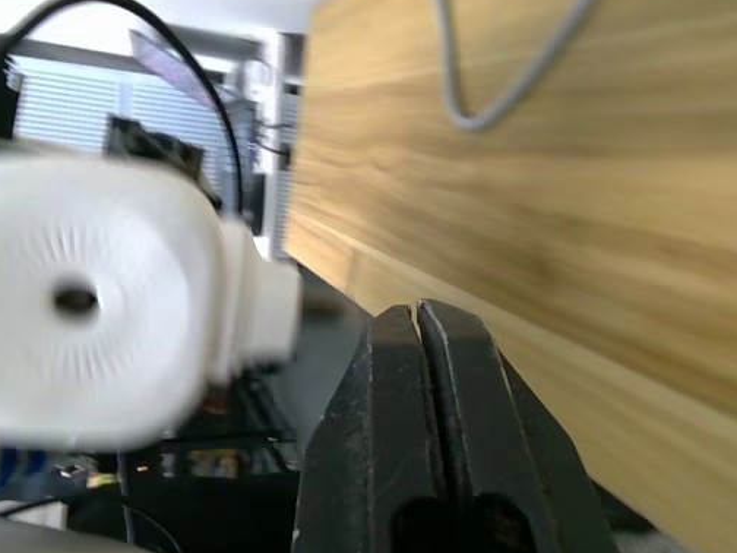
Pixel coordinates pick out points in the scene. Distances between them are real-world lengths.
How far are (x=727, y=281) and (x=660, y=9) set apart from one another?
116 millimetres

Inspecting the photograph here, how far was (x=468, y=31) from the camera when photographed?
36.3cm

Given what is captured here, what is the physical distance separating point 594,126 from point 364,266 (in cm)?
26.8

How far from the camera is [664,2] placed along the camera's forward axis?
0.753 ft

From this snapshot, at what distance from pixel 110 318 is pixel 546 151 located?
0.24m

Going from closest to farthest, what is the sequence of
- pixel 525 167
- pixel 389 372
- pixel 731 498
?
pixel 389 372, pixel 731 498, pixel 525 167

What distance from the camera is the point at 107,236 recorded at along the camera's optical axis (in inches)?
4.55

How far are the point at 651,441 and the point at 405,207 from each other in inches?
9.91

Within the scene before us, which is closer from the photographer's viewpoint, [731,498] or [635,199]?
[731,498]

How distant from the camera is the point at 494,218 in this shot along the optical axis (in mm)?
330

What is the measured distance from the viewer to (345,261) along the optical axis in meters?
0.54

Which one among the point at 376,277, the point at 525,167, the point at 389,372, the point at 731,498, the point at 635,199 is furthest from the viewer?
the point at 376,277

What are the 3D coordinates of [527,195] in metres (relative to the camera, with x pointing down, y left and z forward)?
(-0.043, -0.085, 0.304)

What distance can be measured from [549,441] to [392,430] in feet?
0.06

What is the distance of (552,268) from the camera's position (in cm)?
28.4

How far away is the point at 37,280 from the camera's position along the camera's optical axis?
0.12m

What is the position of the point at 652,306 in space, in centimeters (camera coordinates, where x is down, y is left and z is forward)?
(1.2, -11.6, 23.1)

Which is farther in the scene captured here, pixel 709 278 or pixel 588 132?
pixel 588 132

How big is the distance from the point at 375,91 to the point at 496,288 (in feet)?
0.82

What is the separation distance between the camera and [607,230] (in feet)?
0.83

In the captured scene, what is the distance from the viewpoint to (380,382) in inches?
2.77

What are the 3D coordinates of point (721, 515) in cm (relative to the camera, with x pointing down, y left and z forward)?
(8.5, -12.6, 20.2)

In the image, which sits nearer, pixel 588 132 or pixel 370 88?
pixel 588 132
